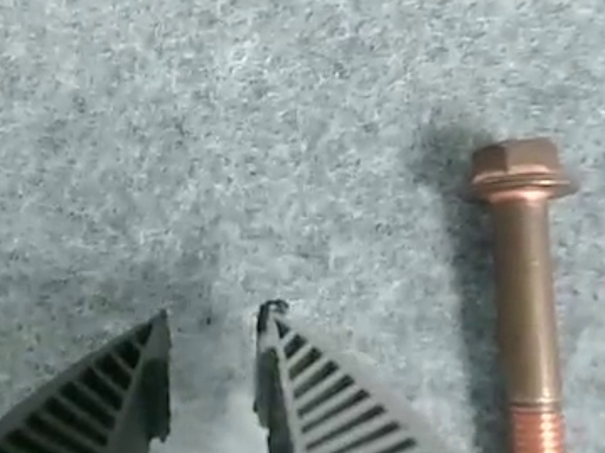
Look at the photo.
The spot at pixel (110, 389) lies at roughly 10.7 centimetres from the camera.
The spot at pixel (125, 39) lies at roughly 15.1 centimetres from the camera.
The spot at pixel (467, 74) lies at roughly 15.7 centimetres from the camera.
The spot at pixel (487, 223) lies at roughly 15.1 centimetres from the camera.
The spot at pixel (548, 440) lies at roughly 13.6 centimetres from the camera.
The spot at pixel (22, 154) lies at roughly 14.4 centimetres from the camera.
